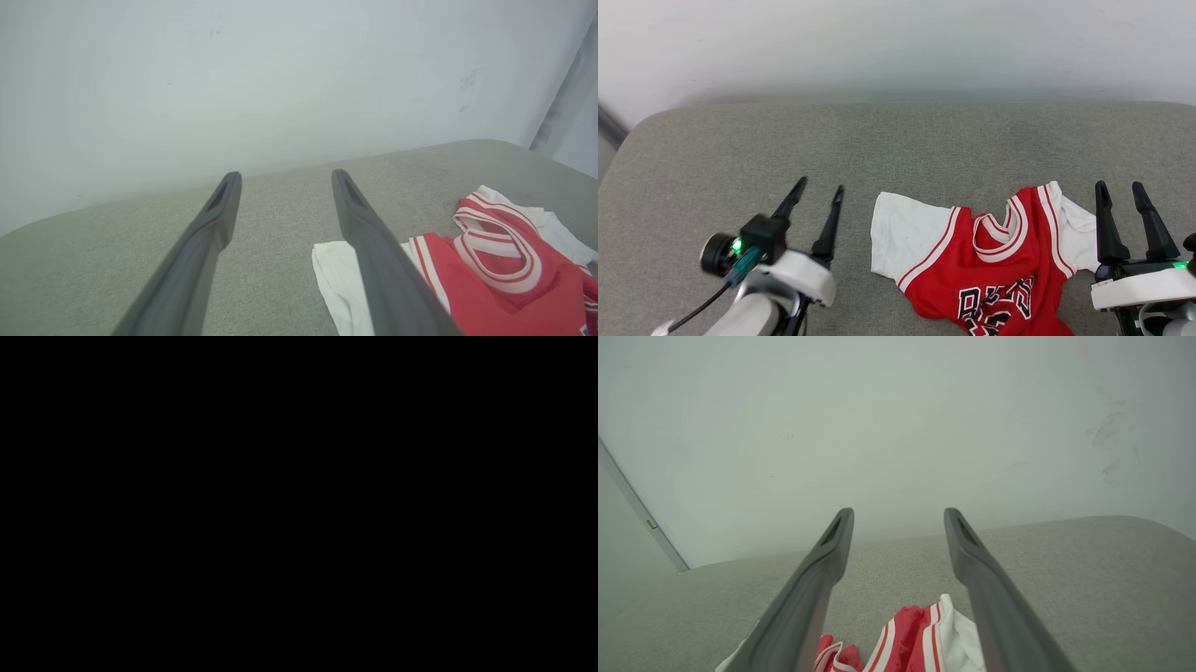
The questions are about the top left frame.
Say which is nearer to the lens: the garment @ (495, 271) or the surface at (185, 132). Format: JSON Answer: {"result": "garment @ (495, 271)"}
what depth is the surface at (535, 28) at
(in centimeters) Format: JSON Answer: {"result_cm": 69}
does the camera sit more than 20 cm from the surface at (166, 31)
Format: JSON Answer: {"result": true}
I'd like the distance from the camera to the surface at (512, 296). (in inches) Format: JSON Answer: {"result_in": 8}
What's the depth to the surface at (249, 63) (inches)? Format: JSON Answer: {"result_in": 19}
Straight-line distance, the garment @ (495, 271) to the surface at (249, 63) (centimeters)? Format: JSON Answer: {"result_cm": 52}
